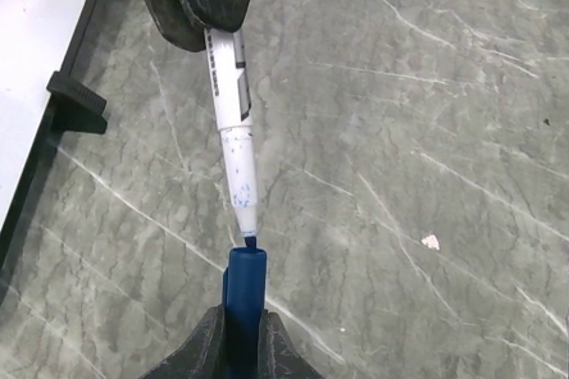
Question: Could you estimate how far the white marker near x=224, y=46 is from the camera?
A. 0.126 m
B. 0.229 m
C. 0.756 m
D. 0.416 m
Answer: A

